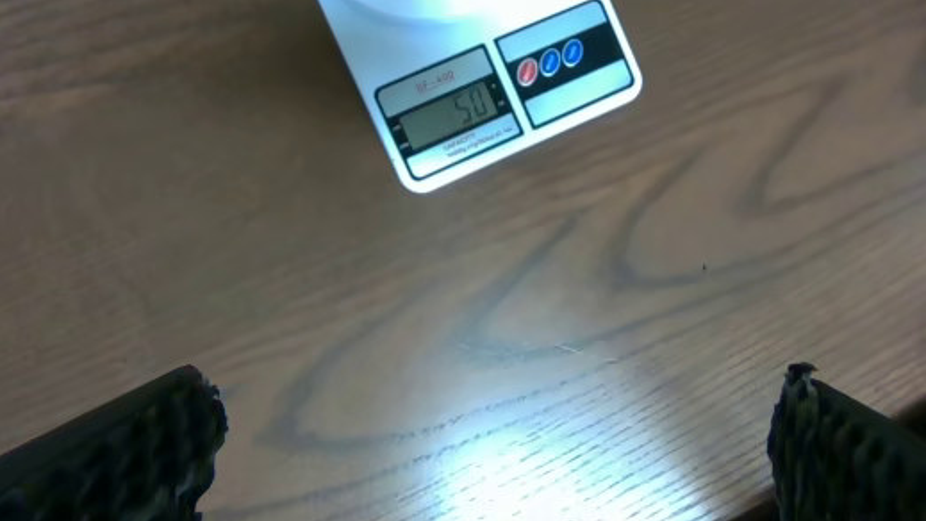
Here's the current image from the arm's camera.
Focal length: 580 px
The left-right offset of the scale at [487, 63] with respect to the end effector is 0.8 cm to the left.
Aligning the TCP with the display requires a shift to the left.
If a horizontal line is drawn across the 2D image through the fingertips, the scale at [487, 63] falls above it.
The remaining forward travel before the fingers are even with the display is 24.2 cm.
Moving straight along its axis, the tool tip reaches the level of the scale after 25.5 cm.
